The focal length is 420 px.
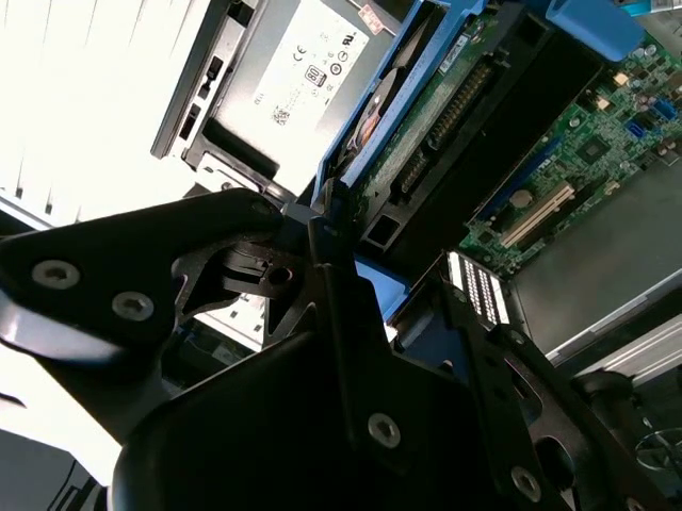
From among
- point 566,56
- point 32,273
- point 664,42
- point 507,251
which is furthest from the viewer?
point 507,251

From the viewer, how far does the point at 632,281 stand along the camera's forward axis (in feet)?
1.079

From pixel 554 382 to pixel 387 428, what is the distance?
0.063 metres

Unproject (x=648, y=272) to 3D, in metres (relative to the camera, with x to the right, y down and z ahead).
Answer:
(0.237, 0.014, 0.321)

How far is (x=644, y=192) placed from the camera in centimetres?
37.4

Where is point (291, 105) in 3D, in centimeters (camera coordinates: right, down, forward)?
(-3.0, -9.3, 26.5)

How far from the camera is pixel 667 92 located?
0.350m

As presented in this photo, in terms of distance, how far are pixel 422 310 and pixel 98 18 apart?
45.5cm

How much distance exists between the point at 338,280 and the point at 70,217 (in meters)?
0.583

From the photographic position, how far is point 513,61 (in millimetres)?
100

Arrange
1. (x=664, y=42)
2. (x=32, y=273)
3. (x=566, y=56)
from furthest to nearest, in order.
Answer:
(x=664, y=42) > (x=566, y=56) > (x=32, y=273)

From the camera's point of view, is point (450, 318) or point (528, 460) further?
point (450, 318)

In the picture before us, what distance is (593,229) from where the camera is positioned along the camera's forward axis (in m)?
0.404

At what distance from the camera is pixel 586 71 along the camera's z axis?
99 mm

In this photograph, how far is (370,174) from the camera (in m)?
0.142

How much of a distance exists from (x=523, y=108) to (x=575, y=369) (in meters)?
0.293

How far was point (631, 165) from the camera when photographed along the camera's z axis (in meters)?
0.388

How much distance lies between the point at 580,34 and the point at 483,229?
1.210 ft

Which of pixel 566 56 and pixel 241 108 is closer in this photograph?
pixel 566 56

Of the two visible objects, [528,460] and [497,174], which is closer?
[528,460]

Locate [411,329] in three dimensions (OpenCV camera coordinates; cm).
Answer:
(2.2, 2.3, 12.8)

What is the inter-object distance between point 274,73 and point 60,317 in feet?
0.743

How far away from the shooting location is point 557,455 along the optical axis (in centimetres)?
9.9
